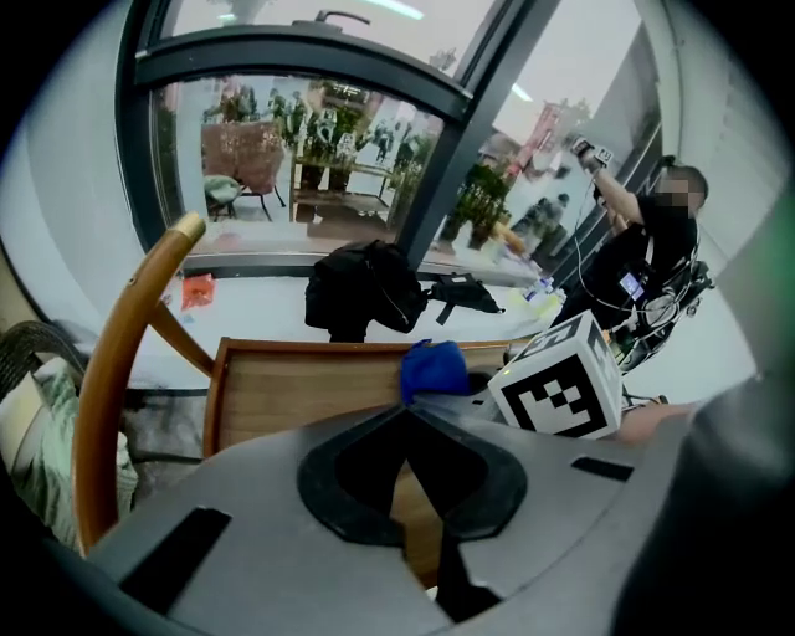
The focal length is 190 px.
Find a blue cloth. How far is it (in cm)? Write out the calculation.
Position in the image: (437, 368)
Edges: (401, 374), (465, 363)
Size in the image = √((465 − 401)² + (374 − 363)²) = 65 px
Actual size ≈ 7.3 cm
Depth = focal length × actual size ÷ size in the image = 190 × 7.3 ÷ 65 = 21.3 cm
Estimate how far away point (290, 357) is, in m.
0.198
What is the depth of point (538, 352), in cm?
10.4
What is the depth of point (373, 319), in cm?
62.2
